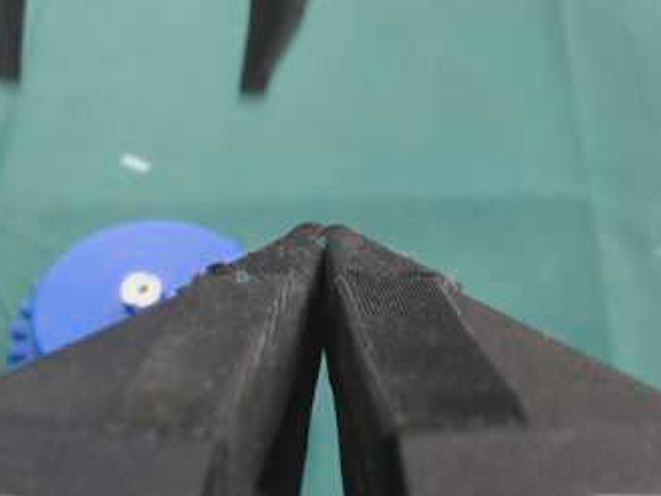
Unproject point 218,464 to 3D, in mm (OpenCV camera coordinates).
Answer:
(-6, 11, 65)

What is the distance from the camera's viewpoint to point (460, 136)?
49.0 centimetres

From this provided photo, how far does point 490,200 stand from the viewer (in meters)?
0.467

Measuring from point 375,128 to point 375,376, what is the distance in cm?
41.9

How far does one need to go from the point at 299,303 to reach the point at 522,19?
1.482 ft

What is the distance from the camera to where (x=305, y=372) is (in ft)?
0.355

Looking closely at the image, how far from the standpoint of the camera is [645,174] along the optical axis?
18.76 inches

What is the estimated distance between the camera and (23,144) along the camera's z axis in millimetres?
488

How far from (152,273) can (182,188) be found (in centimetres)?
8.8

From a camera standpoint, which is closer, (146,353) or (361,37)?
(146,353)

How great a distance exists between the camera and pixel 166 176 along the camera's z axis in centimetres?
47.5

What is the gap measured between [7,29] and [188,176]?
7.72 inches

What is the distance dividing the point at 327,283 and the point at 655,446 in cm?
5.1

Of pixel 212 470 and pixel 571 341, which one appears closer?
pixel 212 470

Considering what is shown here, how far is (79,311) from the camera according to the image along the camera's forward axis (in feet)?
1.230

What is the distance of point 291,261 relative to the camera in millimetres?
109

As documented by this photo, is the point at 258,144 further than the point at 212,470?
Yes

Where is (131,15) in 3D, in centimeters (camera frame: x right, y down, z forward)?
(-8.4, -9.8, 53.8)

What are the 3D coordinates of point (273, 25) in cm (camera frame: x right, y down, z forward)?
(-1.2, -4.8, 27.4)

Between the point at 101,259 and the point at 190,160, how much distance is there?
0.098 metres

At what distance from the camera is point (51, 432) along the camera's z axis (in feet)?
0.210

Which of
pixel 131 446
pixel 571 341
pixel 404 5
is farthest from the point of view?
pixel 404 5

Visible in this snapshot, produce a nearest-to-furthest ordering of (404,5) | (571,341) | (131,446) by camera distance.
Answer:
(131,446), (571,341), (404,5)
